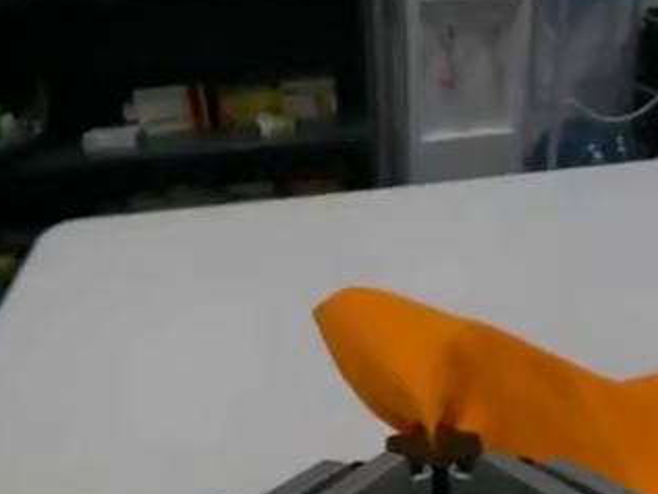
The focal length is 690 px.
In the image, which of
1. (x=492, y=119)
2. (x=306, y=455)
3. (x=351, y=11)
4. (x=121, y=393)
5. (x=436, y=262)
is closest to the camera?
(x=306, y=455)

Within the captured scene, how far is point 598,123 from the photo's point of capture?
1.818 meters

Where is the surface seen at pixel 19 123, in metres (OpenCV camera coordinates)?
(-0.727, -0.290, 1.708)

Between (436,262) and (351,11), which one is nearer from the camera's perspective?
(436,262)

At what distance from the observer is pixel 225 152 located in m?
1.706

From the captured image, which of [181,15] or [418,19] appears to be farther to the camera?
[181,15]

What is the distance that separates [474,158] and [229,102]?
0.655 meters

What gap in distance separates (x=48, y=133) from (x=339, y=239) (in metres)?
1.473

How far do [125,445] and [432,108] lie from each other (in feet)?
4.490

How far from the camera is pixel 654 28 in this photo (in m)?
1.819

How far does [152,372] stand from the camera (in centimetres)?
44.8

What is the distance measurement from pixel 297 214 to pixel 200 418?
0.839ft

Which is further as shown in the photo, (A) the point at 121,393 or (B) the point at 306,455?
(A) the point at 121,393

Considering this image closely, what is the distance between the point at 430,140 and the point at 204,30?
26.25 inches

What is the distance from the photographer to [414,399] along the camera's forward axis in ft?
0.804

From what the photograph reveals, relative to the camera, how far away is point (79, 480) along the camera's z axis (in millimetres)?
373

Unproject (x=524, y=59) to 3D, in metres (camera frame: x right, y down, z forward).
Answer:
(0.461, -0.441, 1.598)

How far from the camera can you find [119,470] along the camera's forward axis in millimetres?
377

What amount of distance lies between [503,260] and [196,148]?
1.307m

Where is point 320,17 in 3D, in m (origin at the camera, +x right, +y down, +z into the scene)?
(-0.017, -0.602, 1.846)

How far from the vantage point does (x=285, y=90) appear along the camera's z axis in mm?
1827

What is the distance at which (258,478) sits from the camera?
36.1cm

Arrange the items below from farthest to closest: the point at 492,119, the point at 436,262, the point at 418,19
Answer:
1. the point at 492,119
2. the point at 418,19
3. the point at 436,262
